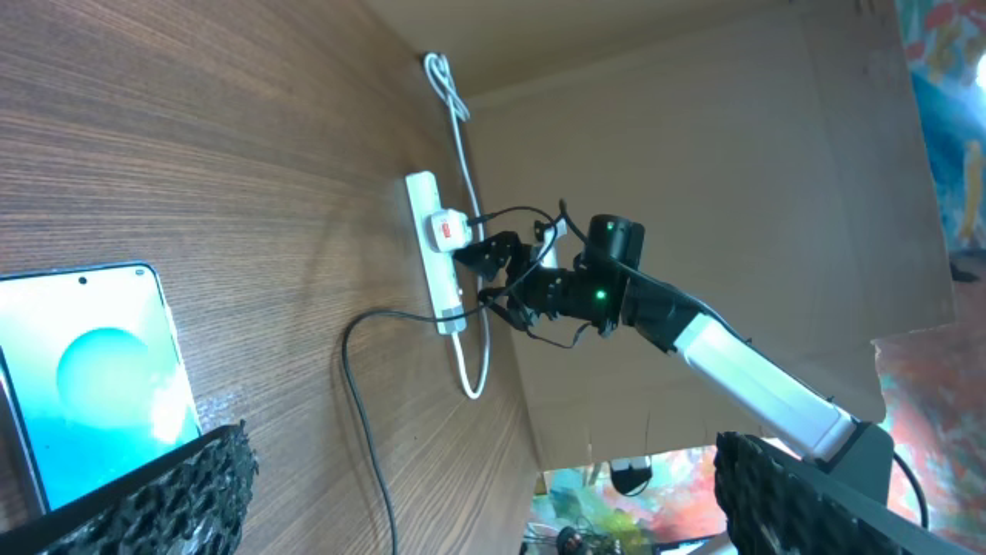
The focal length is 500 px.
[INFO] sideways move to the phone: Left 16.2 cm
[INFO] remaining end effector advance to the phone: 9.1 cm
